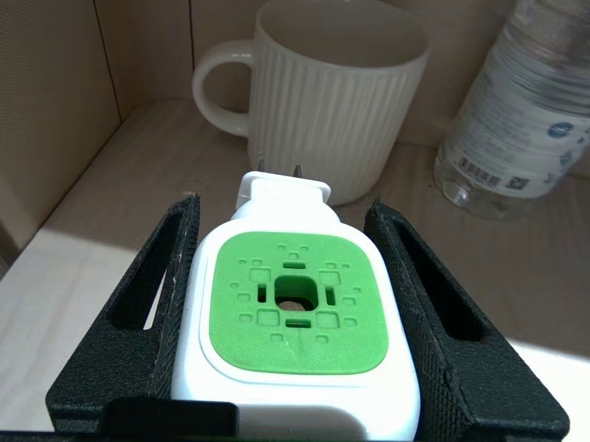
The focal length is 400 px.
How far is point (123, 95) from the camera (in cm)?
29.1
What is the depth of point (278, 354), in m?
0.077
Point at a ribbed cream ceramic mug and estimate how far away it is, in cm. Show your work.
Pixel: (335, 116)
Edge pixels: (223, 43), (402, 123)
Size in the image = sqrt((402 - 223)^2 + (123 - 43)^2) = 196 px
Physical size ≈ 11.0 cm
Depth = focal length * physical size / size in the image = 400 * 11.0 / 196 = 22.4 cm
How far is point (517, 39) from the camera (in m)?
0.196
